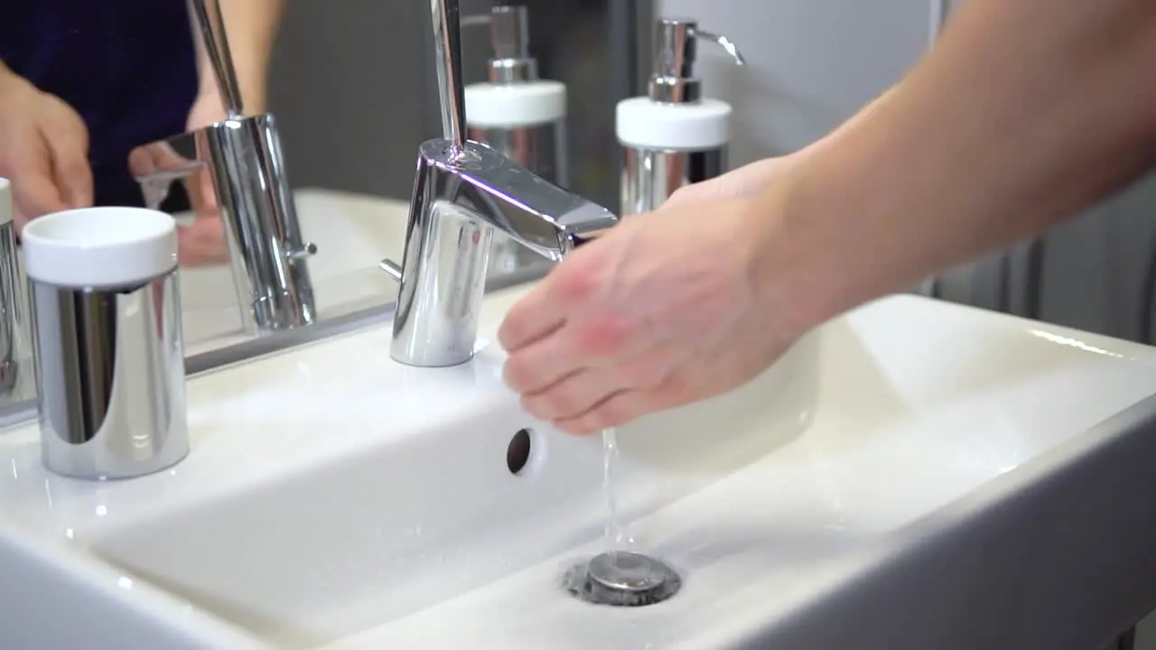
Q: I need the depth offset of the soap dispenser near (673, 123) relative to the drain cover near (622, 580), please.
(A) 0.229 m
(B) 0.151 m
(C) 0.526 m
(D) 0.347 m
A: (A)
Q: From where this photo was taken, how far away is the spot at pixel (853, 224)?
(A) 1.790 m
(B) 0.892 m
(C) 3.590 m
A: (B)
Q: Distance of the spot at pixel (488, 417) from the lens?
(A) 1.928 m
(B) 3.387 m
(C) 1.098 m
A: (C)
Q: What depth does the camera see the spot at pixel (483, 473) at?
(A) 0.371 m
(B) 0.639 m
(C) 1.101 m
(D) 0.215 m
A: (C)
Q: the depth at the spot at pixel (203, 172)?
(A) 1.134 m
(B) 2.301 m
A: (A)
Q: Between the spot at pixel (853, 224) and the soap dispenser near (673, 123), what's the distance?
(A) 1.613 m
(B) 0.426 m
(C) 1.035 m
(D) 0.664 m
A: (B)
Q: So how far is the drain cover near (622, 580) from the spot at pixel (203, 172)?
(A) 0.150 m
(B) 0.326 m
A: (B)
